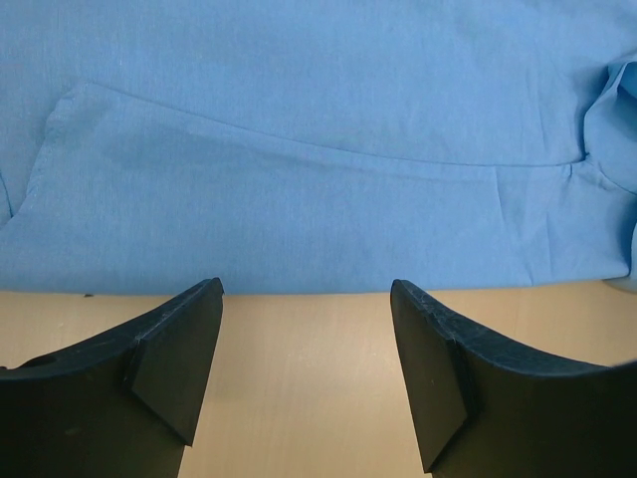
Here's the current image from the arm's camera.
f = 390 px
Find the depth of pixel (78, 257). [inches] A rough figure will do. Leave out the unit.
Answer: 7
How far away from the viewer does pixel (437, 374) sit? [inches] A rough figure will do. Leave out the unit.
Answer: 4
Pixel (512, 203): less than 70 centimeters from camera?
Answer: yes
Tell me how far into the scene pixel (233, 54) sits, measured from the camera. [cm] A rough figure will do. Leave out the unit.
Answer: 22
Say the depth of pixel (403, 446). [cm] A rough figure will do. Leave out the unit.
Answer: 27
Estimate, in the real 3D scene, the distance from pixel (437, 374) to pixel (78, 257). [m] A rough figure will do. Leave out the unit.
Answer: 0.18
